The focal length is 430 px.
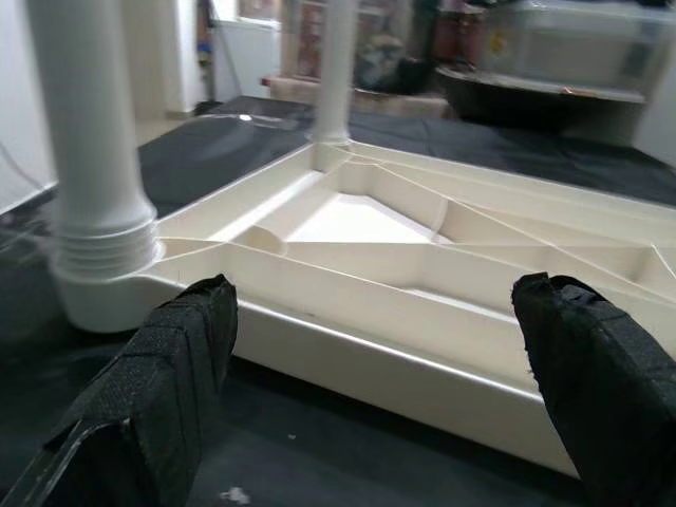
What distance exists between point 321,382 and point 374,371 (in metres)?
0.028

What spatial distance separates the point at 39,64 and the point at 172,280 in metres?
0.106

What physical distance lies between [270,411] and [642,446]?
14.8 centimetres

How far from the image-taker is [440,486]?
0.537 ft

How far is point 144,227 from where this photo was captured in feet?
0.664

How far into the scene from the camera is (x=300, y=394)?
194 millimetres

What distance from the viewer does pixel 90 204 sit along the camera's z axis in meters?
0.191

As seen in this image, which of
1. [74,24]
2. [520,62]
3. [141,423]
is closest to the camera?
[141,423]

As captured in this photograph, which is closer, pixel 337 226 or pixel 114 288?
pixel 114 288

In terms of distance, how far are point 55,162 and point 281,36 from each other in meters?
1.134

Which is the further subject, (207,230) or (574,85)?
(574,85)

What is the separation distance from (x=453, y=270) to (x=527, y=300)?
17.4 centimetres

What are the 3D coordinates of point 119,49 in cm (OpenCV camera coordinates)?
(-9.1, -8.4, 17.7)

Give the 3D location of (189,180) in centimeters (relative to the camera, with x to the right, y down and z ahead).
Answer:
(-14.5, -6.8, 41.4)

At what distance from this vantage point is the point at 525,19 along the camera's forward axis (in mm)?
807

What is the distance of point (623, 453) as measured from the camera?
0.221ft

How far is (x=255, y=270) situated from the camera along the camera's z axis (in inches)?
9.05

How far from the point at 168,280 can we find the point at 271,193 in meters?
0.191

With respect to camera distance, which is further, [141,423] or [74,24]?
[74,24]

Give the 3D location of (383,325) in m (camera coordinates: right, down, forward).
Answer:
(0.023, 0.038, 0.217)

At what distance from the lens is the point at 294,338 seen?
19.0 cm

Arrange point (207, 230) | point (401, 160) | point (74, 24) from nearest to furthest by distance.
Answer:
point (74, 24) < point (207, 230) < point (401, 160)

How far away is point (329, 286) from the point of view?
219 millimetres
